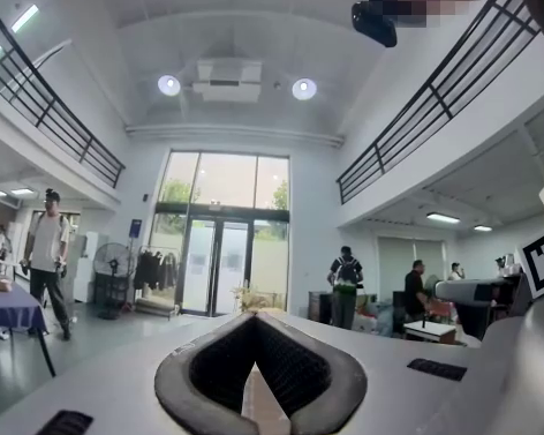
Input: How far away from the viewer does the surface at (107,190) sit? A rough figure will do.
Output: 2.9 m
Input: Looking at this photo, is the surface at (412,225) or the surface at (206,87) farther from where the picture was taken?
Output: the surface at (412,225)
Input: Which is farther out, the surface at (406,226) or the surface at (308,313)?
Output: the surface at (406,226)
Input: Please report the distance between the lens and the surface at (195,210). A rough figure will do.
Output: 3.9 m
Input: Need depth of the surface at (361,319) from the camera. A rough figure will do.
Output: 2.9 m
